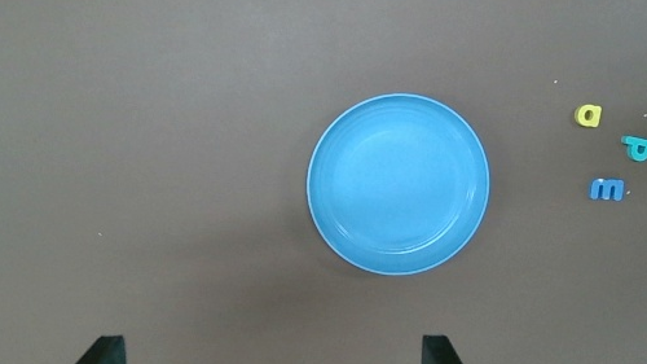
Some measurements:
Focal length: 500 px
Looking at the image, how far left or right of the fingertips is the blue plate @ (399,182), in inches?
right by 4.4 in
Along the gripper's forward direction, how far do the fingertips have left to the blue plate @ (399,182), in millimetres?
394 mm
